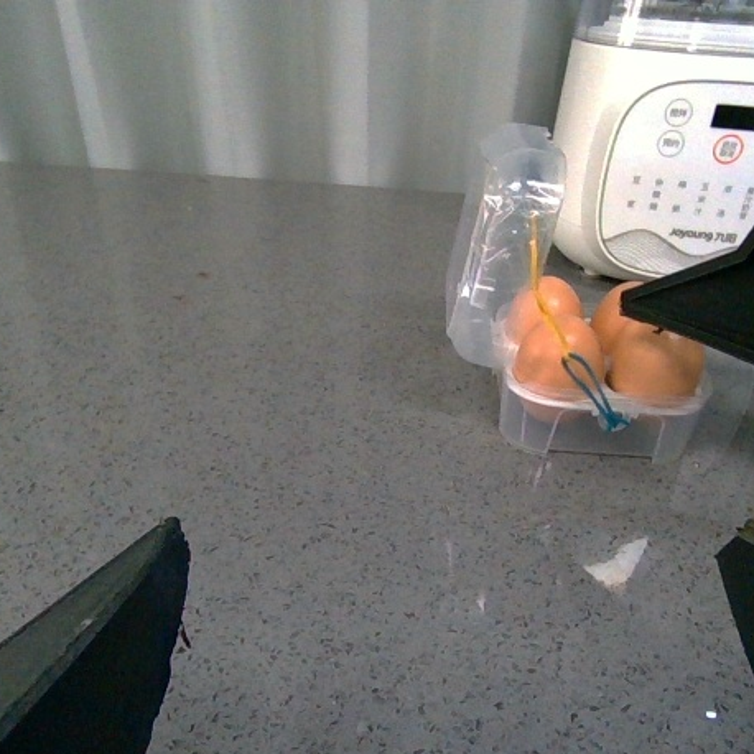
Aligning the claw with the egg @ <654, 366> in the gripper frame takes 0.11 metres to the right and 0.07 metres down.
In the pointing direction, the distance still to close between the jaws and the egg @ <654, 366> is 0.20 metres.
